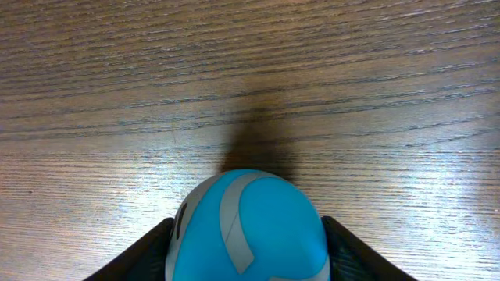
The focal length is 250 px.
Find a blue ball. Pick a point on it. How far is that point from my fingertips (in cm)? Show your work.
Where the fingertips would meet: pixel (248, 230), depth: about 9.5 cm
Blue ball: pixel (248, 237), depth: about 7.1 cm
Ahead = object depth - fingertip depth = 7.1 - 9.5 = -2.4 cm
Right of the fingertips: about 0.0 cm
Down from the fingertips: about -0.7 cm
Straight-line distance = sqrt(ahead^2 + right^2 + down^2) = sqrt((-2.4)^2 + 0.0^2 + (-0.7)^2) = 2.5 cm
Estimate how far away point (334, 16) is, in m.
0.08
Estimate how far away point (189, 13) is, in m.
0.09
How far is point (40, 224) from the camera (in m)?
0.16
